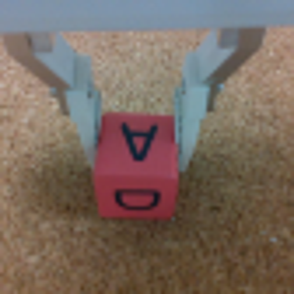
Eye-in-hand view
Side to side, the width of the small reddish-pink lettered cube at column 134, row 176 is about 0.03 metres.
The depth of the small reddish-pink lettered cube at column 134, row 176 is 0.16 metres.
